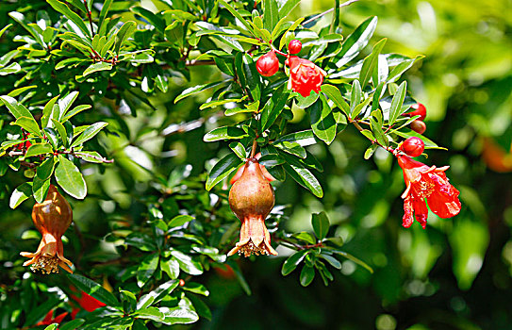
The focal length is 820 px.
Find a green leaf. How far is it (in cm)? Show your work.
Pixel: (93, 289)
Opposite edges: (67, 274), (120, 305)
Apparent size = √((120 − 67)² + (305 − 274)²) = 61 px
Actual size ≈ 4.1 cm
Distance from the camera = focal length × actual size / apparent size = 820 × 4.1 / 61 = 55.1 cm
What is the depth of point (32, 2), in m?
0.596
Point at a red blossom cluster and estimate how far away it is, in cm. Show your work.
Pixel: (297, 70)
Opposite edges: (262, 56), (322, 82)
Apparent size = √((322 − 262)² + (82 − 56)²) = 65 px
Actual size ≈ 3.8 cm
Distance from the camera = focal length × actual size / apparent size = 820 × 3.8 / 65 = 47.9 cm
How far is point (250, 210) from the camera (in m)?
0.498
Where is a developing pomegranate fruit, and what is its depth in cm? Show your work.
Pixel: (252, 210)
Opposite edges: (250, 158), (254, 254)
Apparent size = √((254 − 250)² + (254 − 158)²) = 96 px
Actual size ≈ 5.8 cm
Distance from the camera = focal length × actual size / apparent size = 820 × 5.8 / 96 = 49.5 cm
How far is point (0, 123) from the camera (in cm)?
56.1
